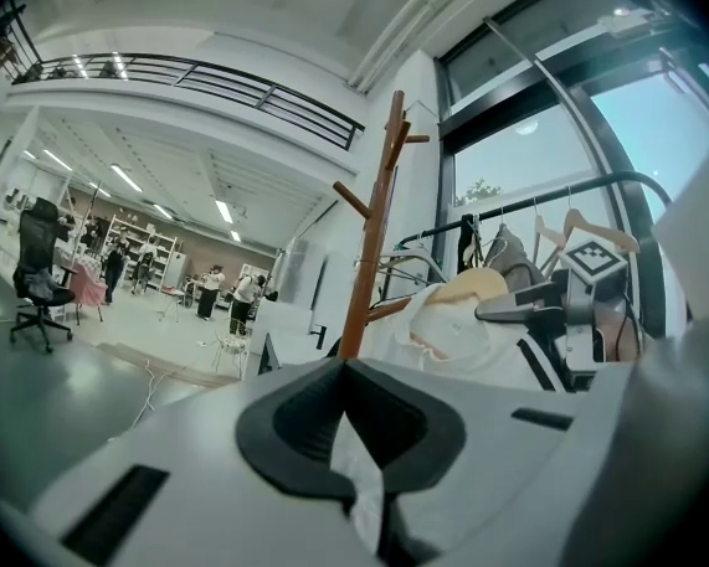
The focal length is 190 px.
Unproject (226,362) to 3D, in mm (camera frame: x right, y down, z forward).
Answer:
(-1954, 1268, 2451)

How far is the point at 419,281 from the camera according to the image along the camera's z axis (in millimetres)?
769

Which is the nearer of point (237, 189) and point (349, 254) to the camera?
point (349, 254)

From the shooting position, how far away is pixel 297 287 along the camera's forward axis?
187.2 centimetres

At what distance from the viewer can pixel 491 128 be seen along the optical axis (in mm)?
929

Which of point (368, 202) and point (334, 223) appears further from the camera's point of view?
point (334, 223)

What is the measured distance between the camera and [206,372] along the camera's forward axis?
194.3 cm

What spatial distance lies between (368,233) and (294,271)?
167.6 centimetres

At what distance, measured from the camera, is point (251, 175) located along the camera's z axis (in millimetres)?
2391

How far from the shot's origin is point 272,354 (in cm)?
113.3

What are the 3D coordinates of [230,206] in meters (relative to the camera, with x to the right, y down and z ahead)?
(-2.311, -1.417, 2.909)

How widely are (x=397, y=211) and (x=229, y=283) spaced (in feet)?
17.582

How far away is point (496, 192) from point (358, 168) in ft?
5.294

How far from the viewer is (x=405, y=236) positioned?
3.352 ft

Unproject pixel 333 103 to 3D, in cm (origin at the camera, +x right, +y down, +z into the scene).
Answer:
(-30.0, -284.0, 220.8)

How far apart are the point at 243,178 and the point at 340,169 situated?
5.640 feet

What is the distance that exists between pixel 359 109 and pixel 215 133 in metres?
2.408

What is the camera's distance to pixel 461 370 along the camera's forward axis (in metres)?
0.209

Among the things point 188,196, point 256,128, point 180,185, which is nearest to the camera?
point 256,128

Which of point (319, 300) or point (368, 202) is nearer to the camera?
point (368, 202)

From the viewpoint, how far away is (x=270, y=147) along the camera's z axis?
159.7cm

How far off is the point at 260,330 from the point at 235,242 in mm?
4548

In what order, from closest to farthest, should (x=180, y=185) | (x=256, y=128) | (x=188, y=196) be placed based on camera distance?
(x=256, y=128) → (x=180, y=185) → (x=188, y=196)
